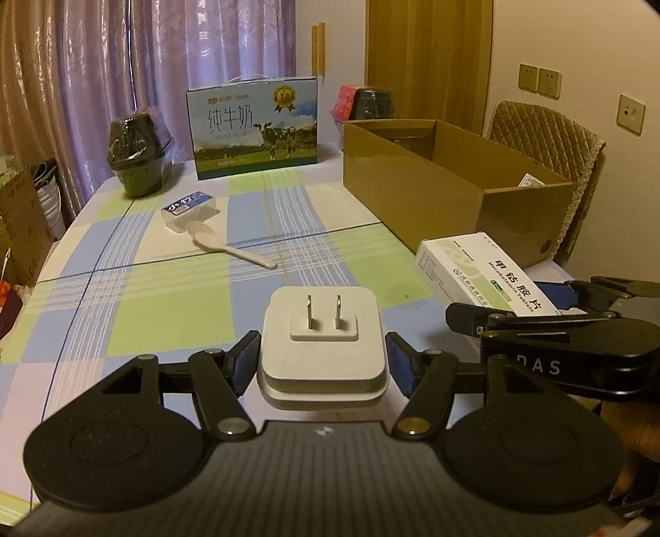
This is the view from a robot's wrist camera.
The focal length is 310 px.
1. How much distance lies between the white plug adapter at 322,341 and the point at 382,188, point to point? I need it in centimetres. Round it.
36 centimetres
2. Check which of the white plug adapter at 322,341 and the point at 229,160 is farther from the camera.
The point at 229,160
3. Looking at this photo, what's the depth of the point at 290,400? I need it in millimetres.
122 millimetres
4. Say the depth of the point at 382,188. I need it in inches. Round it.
18 inches
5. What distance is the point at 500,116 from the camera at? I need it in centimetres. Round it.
83 centimetres
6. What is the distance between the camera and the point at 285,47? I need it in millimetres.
1274 millimetres
